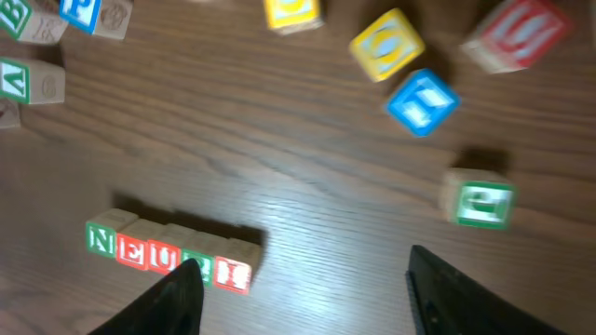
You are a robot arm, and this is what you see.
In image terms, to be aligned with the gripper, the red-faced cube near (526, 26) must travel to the left.
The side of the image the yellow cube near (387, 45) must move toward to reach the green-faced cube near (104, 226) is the left.
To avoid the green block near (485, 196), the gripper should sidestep left.
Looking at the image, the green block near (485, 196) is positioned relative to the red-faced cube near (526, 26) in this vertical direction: down.
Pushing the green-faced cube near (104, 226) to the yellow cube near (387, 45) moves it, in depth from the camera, closer
